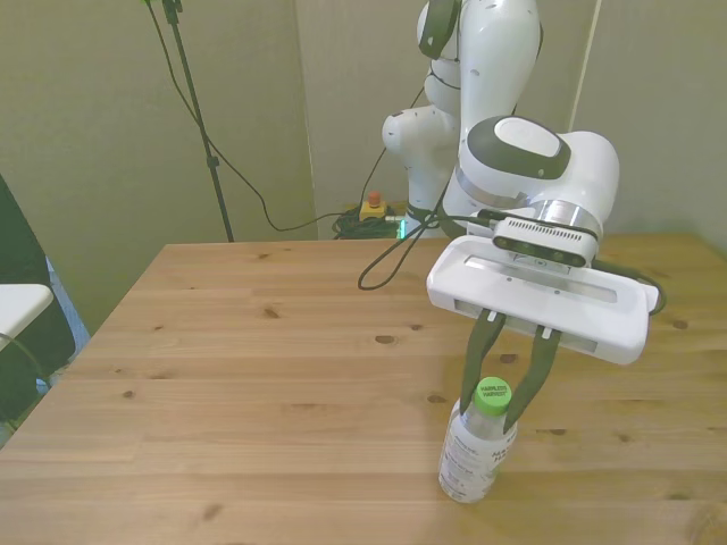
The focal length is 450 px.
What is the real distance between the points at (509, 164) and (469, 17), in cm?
25.0
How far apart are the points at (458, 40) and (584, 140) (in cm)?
22.1
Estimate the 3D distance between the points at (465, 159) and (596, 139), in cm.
15.1
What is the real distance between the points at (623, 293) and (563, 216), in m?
0.09
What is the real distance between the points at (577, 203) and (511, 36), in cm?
27.7
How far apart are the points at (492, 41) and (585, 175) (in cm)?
23.9
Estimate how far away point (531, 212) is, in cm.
44.9
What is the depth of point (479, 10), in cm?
57.3
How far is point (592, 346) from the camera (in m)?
0.40
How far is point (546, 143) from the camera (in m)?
0.46
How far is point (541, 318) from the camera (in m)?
0.40
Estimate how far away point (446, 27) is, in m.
0.61
